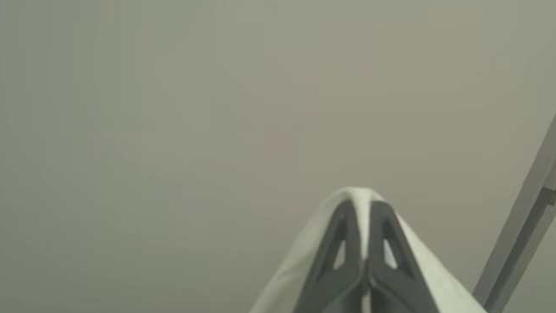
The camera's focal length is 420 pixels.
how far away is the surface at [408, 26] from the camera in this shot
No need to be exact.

About 38 cm.

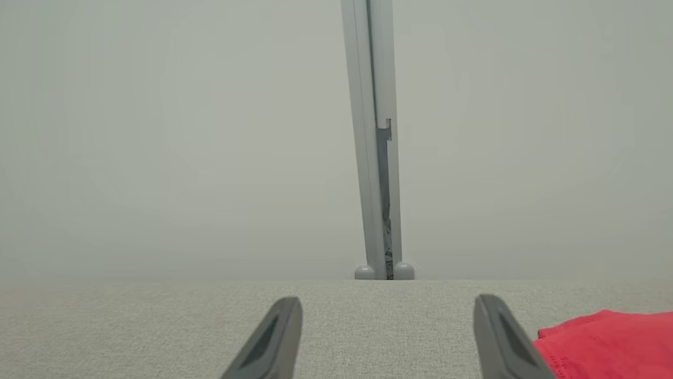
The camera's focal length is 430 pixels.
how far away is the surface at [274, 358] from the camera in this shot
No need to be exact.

About 8 cm.

